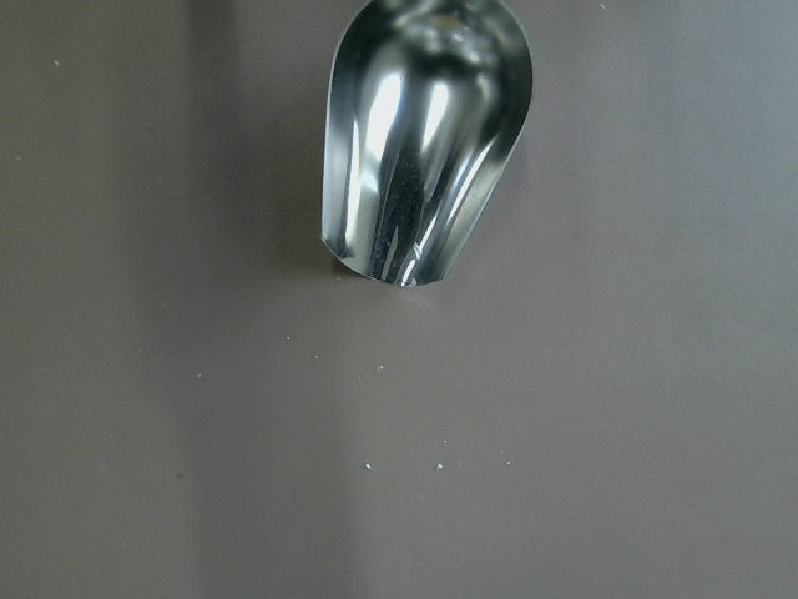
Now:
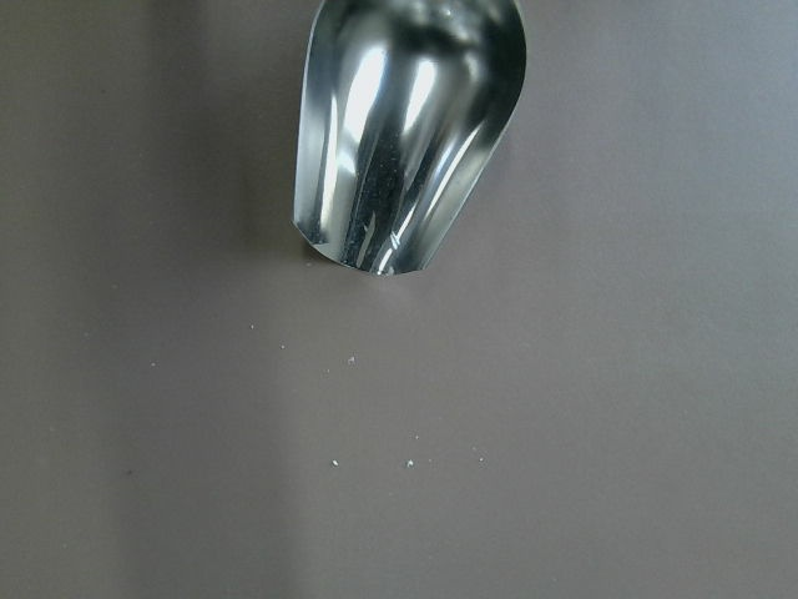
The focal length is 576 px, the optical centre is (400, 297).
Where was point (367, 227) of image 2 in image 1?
[390, 242]
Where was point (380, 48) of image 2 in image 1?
[398, 74]
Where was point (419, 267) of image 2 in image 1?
[440, 277]
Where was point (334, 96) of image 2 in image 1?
[356, 121]
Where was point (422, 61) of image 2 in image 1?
[437, 85]
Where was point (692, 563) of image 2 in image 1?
[728, 565]
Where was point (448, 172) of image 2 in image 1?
[464, 186]
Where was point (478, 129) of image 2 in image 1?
[491, 144]
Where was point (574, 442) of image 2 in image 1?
[600, 444]
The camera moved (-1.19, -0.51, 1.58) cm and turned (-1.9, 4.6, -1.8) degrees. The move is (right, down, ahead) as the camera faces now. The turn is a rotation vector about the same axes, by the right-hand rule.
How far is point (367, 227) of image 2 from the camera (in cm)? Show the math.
In image 1: (390, 242)
Lens distortion: small
Corrected for the turn = (390, 242) rotated by (1.9, -4.6, 1.8) degrees = (346, 221)
Parallax in x = 346 - 367 = -21 px
Pixels from centre = 346 - 400 = -54 px
Depth = (focal length · move right - pixels from centre · move ahead) / parallax = (576 · (-1.19) - (-54) · 1.58) / (-21) = (-685.44 - (-85.32)) / (-21) = -600.12 / (-21) = 28.6 cm
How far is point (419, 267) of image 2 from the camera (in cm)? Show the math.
In image 1: (440, 277)
Lens distortion: small
Corrected for the turn = (440, 277) rotated by (1.9, -4.6, 1.8) degrees = (395, 258)
Parallax in x = 395 - 419 = -24 px
Pixels from centre = 395 - 400 = -5 px
Depth = (focal length · move right - pixels from centre · move ahead) / parallax = (576 · (-1.19) - (-5) · 1.58) / (-24) = (-685.44 - (-7.9)) / (-24) = -677.54 / (-24) = 28.2 cm
